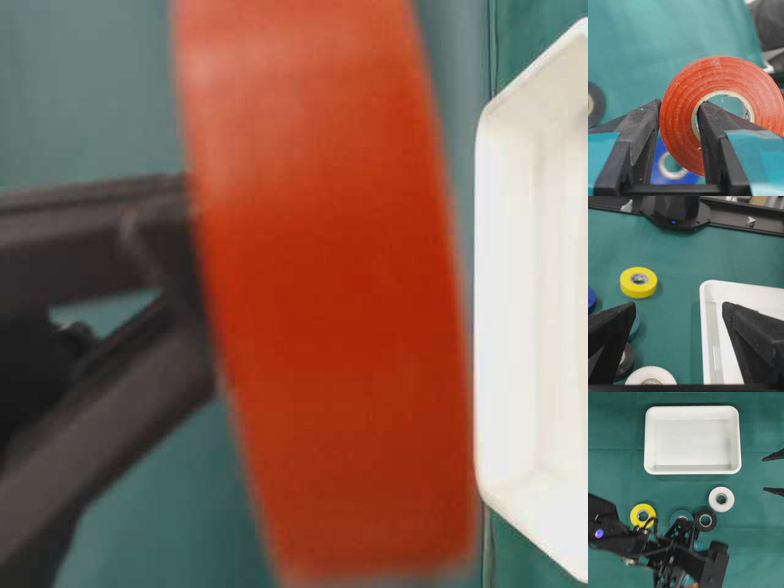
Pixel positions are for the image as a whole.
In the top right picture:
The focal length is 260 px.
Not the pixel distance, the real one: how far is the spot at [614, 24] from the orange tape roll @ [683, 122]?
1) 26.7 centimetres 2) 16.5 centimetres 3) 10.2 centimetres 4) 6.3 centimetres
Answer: 1
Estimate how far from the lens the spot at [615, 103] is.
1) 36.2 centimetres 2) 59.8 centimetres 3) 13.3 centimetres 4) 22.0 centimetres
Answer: 1
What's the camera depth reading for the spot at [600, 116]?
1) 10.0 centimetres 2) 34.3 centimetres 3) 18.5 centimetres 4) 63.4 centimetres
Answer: 2
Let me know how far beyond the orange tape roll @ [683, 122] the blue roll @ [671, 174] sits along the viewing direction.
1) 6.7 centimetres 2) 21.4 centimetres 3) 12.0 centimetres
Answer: 2
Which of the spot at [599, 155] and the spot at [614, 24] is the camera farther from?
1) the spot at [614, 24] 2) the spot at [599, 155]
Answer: 1
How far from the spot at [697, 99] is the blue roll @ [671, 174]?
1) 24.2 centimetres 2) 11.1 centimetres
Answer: 1
